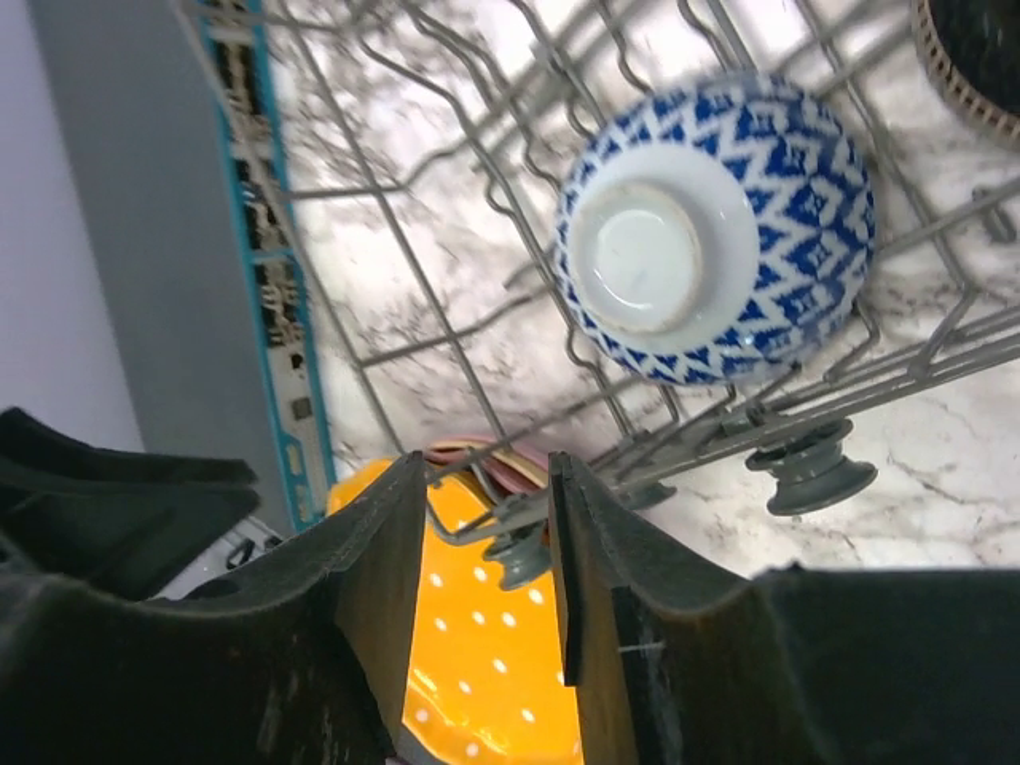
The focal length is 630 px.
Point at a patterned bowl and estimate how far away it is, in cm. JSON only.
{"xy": [717, 211], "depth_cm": 18.7}
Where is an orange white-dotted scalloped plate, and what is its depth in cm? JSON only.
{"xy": [486, 702], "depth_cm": 34.5}
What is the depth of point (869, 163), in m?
0.205
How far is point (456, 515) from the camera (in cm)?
31.0
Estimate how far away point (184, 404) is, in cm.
54.0
